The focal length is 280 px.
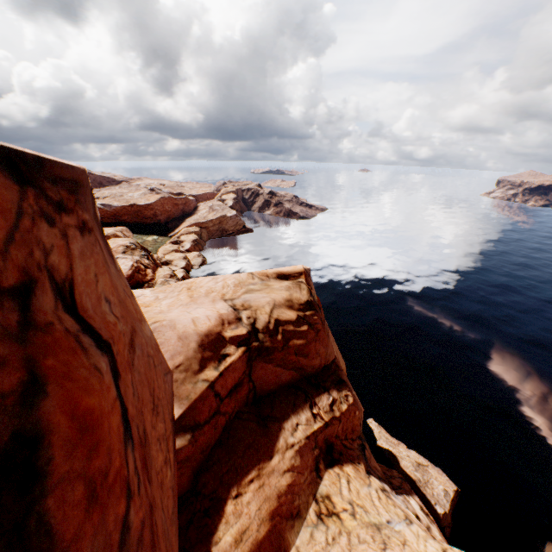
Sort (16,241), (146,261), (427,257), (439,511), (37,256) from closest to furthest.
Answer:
1. (16,241)
2. (37,256)
3. (439,511)
4. (146,261)
5. (427,257)

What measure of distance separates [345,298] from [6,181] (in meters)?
56.5

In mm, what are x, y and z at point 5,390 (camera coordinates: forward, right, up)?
(1763, -1727, -730)

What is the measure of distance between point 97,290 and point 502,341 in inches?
2274

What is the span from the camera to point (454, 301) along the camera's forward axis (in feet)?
185

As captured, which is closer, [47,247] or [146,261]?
[47,247]

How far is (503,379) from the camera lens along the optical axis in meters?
37.7

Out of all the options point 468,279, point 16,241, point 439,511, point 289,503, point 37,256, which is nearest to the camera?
point 16,241

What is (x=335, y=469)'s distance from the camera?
13773 mm

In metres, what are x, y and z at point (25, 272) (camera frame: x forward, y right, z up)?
(2.55, -2.32, 0.04)

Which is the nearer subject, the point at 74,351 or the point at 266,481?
the point at 74,351

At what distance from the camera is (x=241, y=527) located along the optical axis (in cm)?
1009

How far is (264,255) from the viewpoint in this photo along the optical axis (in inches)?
3022

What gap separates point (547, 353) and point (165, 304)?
56.1 m

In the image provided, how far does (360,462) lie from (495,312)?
53.6 metres

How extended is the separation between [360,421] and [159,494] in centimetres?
1614

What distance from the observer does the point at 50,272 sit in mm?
2922

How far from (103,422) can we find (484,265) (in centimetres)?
9176

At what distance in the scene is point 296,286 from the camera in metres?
19.6

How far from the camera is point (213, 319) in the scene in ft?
48.4

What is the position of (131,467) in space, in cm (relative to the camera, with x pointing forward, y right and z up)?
(281, -147, -196)

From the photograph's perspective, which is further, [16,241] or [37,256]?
[37,256]

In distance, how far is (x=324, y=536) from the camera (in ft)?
36.4
